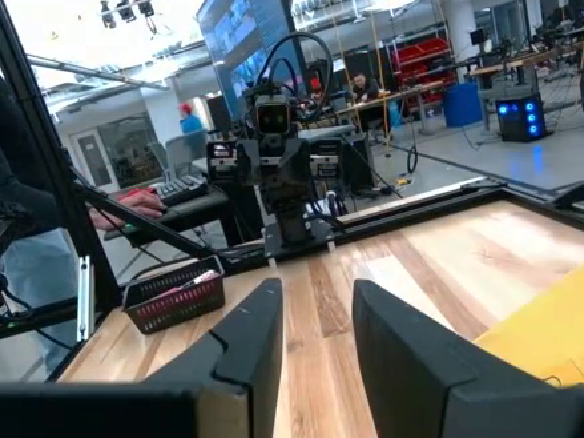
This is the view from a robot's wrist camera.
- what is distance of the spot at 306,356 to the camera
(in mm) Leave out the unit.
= 467
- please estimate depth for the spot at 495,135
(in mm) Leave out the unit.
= 5305
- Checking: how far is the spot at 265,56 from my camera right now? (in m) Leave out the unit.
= 1.217
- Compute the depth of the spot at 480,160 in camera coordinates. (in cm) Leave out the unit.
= 439.0
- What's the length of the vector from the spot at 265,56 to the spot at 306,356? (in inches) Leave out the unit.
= 38.1
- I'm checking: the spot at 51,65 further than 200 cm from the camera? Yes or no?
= yes
